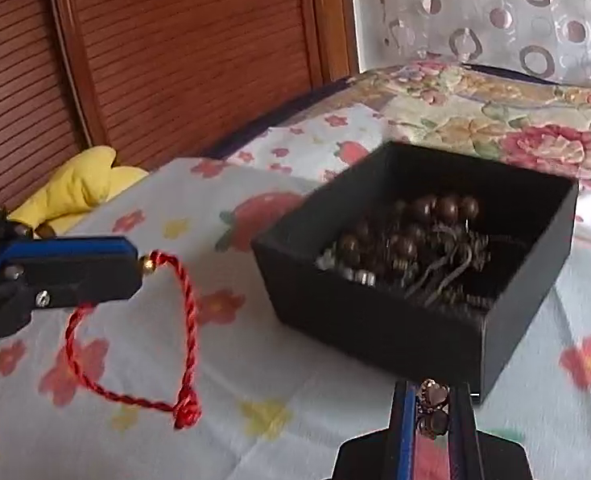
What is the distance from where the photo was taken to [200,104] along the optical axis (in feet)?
3.71

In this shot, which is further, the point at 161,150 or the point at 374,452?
the point at 161,150

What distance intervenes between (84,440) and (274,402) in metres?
0.11

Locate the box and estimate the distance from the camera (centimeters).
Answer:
(427, 330), 19.0 centimeters

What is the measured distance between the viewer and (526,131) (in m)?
1.04

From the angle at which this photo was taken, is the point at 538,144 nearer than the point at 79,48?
No

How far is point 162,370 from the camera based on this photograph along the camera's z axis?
0.27m

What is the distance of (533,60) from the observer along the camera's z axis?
182.3 centimetres

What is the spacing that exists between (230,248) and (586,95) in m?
1.18

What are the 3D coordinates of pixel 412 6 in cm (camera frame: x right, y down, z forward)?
(47.5, -108.1, 205.5)

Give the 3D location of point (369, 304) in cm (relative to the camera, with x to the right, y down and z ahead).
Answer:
(3.1, 2.8, 20.8)

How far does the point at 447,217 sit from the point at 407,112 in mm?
962

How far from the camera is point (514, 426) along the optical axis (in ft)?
0.61

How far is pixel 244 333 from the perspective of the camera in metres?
0.28

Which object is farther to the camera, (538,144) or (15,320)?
(538,144)

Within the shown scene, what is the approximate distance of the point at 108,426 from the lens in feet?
0.80

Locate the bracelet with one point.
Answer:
[177, 330]

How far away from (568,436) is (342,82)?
1310 mm

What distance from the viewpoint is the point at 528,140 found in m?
1.00
